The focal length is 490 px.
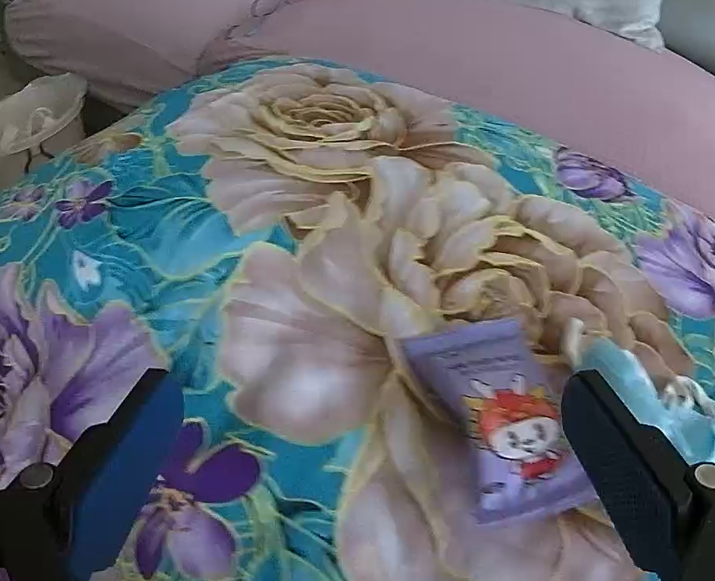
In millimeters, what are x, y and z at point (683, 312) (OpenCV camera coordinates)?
(213, 20, 266)

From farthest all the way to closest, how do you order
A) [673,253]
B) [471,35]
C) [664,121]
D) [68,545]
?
[471,35], [664,121], [673,253], [68,545]

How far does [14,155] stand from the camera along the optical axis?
0.649 m

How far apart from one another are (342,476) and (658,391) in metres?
0.175

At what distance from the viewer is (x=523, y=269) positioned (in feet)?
0.924

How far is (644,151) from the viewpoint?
399 millimetres

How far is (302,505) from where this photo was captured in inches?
7.48

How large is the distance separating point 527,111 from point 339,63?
196mm

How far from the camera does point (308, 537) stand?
18.1 centimetres

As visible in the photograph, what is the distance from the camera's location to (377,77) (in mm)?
434

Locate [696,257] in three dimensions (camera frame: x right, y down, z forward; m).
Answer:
(0.255, -0.019, 0.301)

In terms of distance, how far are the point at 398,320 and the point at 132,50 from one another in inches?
26.46

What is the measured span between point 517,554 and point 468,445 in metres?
0.057

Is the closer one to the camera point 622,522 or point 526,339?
point 622,522

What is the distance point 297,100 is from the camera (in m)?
0.386

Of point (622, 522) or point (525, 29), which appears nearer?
point (622, 522)

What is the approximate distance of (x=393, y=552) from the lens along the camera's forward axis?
0.182 m

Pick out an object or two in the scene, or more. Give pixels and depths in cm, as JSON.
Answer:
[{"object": "purple packet", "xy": [502, 440], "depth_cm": 19.0}, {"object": "floral blanket", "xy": [291, 202], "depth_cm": 29.5}]
